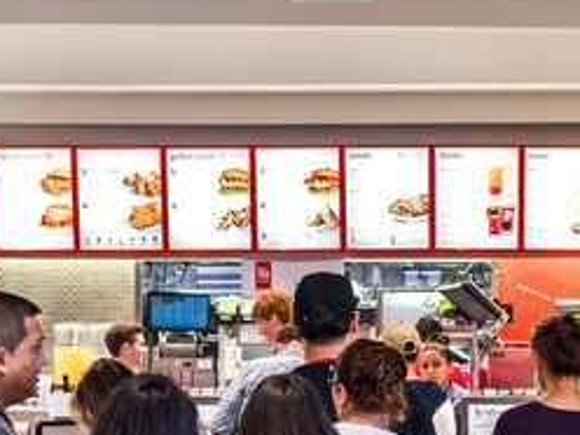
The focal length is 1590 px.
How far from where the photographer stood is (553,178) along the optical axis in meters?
9.58

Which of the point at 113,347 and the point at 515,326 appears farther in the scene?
the point at 515,326

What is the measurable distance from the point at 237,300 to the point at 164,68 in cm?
144

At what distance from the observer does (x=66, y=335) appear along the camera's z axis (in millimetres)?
9816

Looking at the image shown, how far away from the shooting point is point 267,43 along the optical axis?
9288 millimetres

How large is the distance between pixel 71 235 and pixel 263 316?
9.51 feet

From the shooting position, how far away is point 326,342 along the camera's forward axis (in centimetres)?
471

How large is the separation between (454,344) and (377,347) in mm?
4524

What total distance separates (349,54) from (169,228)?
160cm

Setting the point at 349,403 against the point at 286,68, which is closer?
the point at 349,403

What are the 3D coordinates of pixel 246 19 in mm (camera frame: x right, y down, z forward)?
(-176, -813, 6565)

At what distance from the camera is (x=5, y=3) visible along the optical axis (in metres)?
6.05

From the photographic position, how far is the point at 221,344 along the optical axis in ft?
29.3

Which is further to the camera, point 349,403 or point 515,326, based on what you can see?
point 515,326

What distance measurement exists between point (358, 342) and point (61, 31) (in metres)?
5.61

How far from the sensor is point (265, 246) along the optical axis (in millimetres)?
9758

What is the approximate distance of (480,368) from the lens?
27.4ft

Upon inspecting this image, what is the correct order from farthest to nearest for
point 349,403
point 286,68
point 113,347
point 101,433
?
point 286,68
point 113,347
point 349,403
point 101,433

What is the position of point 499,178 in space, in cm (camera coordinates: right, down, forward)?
(127, -23, 960)

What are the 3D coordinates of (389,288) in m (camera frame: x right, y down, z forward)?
(0.61, 0.43, 9.68)

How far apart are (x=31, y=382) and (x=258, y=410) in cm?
57

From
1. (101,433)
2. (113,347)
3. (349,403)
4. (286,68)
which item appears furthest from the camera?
(286,68)

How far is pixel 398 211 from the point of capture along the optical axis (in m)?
9.67
